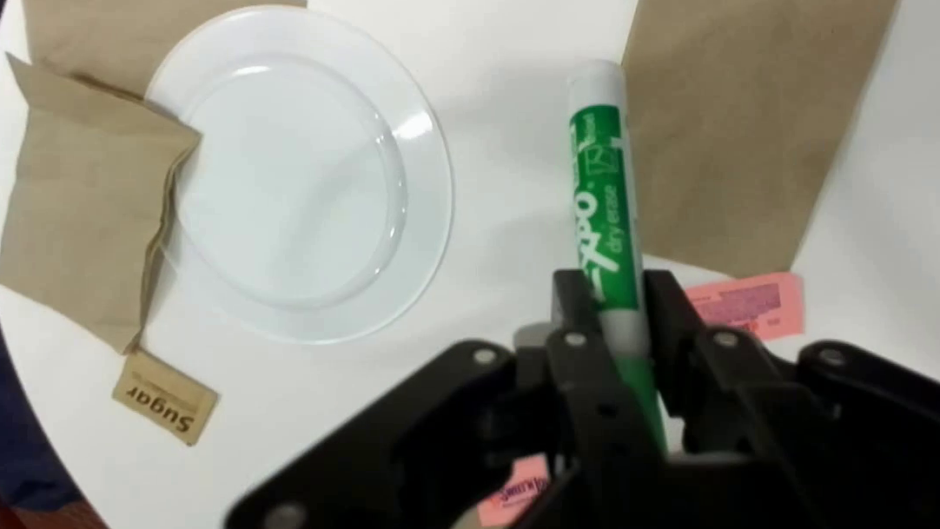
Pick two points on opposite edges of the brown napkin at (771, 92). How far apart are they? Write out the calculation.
Real size ~ 10.7 cm
Edges: (625, 51), (852, 115)
Size in the image = sqrt((852 - 625)**2 + (115 - 51)**2) = 236 px
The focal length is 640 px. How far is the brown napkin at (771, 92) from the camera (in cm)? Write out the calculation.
Distance = focal length * real size / size in the image = 640 * 10.7 / 236 = 29.0 cm
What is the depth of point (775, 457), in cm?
8.8
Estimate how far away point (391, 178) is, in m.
0.337
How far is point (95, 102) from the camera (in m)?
0.347
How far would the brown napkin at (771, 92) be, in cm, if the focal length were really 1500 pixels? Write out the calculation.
Distance = focal length * real size / size in the image = 1500 * 10.7 / 236 = 68.0 cm
